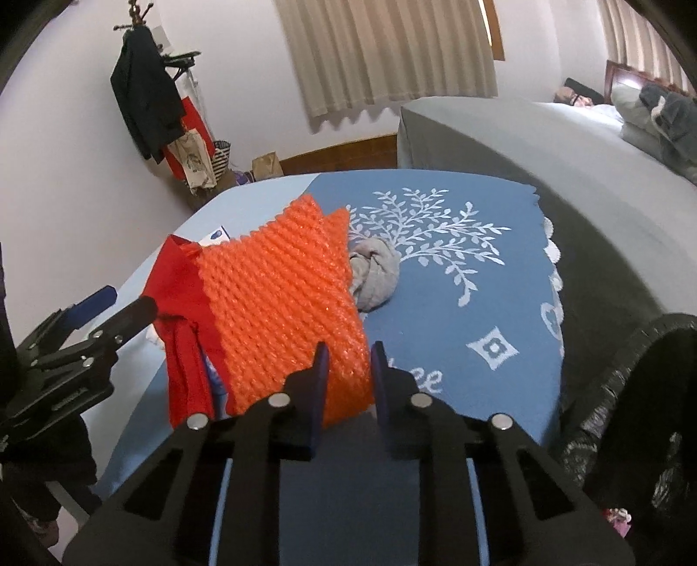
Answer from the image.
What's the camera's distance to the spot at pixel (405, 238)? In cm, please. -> about 24.7 cm
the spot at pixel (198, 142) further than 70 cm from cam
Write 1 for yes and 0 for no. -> 1
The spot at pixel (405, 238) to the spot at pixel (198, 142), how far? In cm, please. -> about 141.0 cm
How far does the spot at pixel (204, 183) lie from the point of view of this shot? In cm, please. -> about 121.0 cm
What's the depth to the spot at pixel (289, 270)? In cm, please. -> about 15.3 cm
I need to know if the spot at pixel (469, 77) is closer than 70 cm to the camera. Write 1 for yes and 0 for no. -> 0
